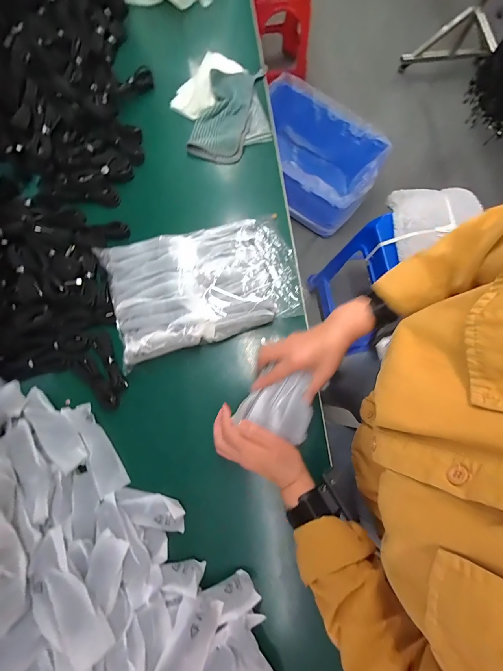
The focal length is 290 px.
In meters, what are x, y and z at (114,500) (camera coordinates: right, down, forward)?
(-0.209, 0.250, 0.435)

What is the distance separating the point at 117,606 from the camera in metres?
0.378

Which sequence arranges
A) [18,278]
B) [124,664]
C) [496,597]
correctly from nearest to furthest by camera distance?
1. [496,597]
2. [124,664]
3. [18,278]

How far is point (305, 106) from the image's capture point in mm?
1306

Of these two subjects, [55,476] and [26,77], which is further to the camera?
[26,77]

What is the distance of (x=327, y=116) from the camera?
1286 millimetres

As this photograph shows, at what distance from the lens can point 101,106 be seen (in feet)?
1.913

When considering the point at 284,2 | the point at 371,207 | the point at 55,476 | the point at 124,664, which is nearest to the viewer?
the point at 124,664

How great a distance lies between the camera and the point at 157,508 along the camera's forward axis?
1.466ft

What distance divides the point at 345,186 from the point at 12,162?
1.382 m

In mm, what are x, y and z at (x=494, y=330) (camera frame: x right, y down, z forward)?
(161, -3, 189)

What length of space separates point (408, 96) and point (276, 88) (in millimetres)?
772

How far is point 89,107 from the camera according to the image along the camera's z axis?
1.859ft

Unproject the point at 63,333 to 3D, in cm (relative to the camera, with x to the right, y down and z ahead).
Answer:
(-32.9, -0.3, 50.0)

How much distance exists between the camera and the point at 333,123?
128.8 centimetres

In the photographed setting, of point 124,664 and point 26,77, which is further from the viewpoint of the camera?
point 26,77

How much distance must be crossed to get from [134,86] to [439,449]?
2.712ft

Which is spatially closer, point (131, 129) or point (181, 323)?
point (181, 323)

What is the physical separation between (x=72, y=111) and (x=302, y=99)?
1.125m

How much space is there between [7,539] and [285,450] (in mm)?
355

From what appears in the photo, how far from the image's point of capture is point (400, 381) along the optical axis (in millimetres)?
255

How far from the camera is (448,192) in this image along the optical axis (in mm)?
811

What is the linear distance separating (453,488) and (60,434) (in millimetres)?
507
